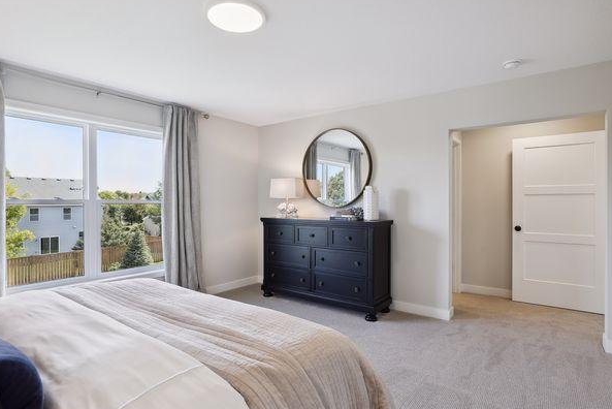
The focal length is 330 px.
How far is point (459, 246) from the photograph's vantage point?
4608 millimetres

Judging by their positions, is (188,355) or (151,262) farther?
(151,262)

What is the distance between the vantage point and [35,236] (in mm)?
3127

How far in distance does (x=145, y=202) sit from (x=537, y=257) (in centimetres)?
473

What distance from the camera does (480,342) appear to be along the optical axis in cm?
290

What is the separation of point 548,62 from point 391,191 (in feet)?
5.97

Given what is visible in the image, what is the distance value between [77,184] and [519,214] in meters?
5.04

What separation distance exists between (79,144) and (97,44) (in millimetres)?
1333

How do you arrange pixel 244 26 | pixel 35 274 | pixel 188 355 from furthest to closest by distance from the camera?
1. pixel 35 274
2. pixel 244 26
3. pixel 188 355

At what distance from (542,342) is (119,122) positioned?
183 inches

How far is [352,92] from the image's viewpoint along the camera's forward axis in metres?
3.60

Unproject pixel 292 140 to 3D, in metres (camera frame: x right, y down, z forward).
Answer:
(-0.19, -0.90, 4.73)

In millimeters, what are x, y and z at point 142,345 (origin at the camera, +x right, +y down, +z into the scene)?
(-548, 474, 1119)

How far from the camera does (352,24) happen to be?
7.28 ft

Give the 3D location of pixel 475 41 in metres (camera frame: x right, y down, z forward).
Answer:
(1.24, -1.19, 2.44)

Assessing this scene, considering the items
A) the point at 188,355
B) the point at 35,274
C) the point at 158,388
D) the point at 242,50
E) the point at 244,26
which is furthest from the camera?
the point at 35,274

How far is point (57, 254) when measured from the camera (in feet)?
10.7

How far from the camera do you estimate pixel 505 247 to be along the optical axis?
4352 mm

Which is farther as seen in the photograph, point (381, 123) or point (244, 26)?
point (381, 123)

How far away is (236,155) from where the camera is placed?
488cm

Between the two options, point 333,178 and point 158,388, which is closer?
point 158,388

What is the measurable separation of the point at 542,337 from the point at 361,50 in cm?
297

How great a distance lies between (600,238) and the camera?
365 centimetres
